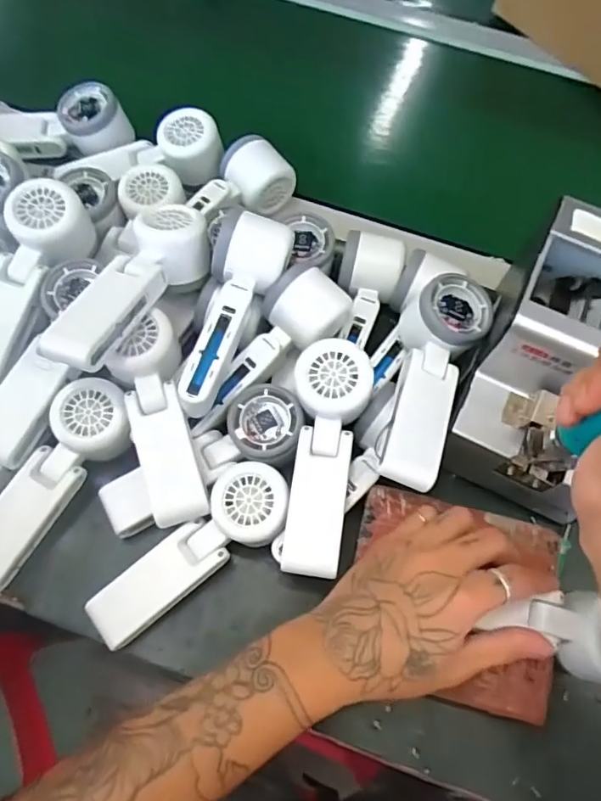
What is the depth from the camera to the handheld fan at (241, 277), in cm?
41.3
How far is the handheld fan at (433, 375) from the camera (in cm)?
41.6
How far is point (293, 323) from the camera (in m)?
0.410
